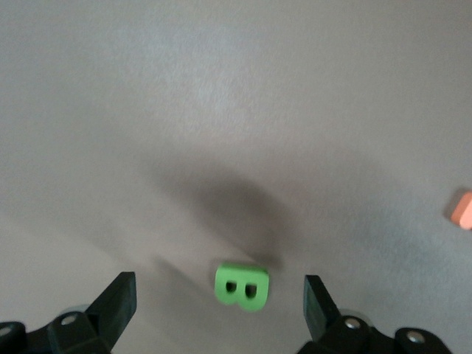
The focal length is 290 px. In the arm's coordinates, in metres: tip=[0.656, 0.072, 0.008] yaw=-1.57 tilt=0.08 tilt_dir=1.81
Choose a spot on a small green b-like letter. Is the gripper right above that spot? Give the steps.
Small green b-like letter: at (241, 284)
Where the gripper would land: (221, 286)
Gap right in the image ≈ 0.012 m
Gap up in the image ≈ 0.002 m
Image right, in the arm's axes = (cos(yaw), sin(yaw)) = (cos(-1.57), sin(-1.57)) = (0.001, -1.000)
Image up, in the arm's axes = (-sin(yaw), cos(yaw)) = (1.000, 0.001)
Move = gap right × image right + gap up × image up = 0.012 × (0.001, -1.000) + 0.002 × (1.000, 0.001) = (0.002, -0.012) m
Goal = tip + move = (0.656, 0.072) + (0.002, -0.012) = (0.658, 0.060) m
Distance to move = √(0.002² + (-0.012)²) = 0.012 m
Lined up (within 0.02 m)? 0.012 < 0.02, so yes
